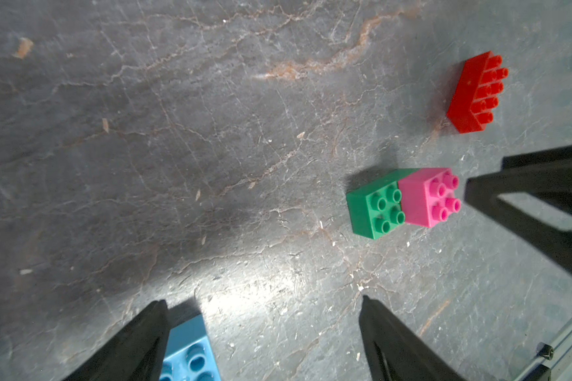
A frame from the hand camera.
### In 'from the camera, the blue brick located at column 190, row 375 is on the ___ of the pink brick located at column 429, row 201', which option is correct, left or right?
Left.

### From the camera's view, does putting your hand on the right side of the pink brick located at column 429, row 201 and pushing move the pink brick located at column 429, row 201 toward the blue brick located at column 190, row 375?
Yes.

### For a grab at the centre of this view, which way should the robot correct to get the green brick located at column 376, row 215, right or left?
Right.

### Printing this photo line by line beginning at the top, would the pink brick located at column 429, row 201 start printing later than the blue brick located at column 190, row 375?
No.

